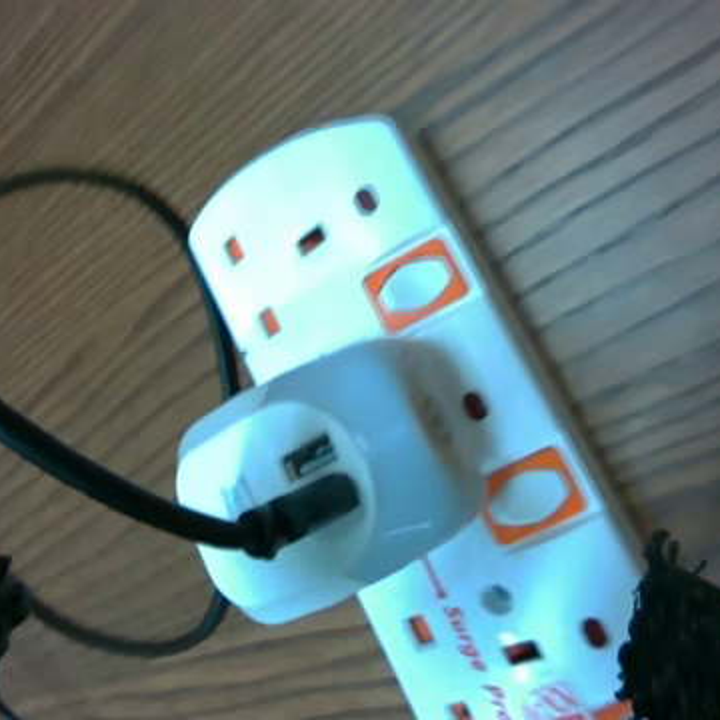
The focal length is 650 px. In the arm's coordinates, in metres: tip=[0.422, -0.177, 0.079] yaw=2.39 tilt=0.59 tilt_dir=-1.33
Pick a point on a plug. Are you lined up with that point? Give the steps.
Plug: pixel (325, 459)
Where the gripper would land: (407, 526)
Offset right in the picture ~ -0.017 m
Offset up in the picture ~ 0.011 m
Picture right, in the arm's axes = (cos(yaw), sin(yaw)) = (cos(2.39), sin(2.39)) = (-0.731, 0.683)
Picture up, in the arm's axes = (-sin(yaw), cos(yaw)) = (-0.683, -0.731)
Move = offset right * picture right + offset up * picture up = -0.017 * (-0.731, 0.683) + 0.011 * (-0.683, -0.731) = (0.005, -0.020) m
Target = tip + move = (0.422, -0.177) + (0.005, -0.020) = (0.427, -0.197) m
Distance to move = sqrt(0.005**2 + (-0.020)**2) = 0.021 m
Lined up (within 0.02 m)? 0.021 >= 0.02, so no
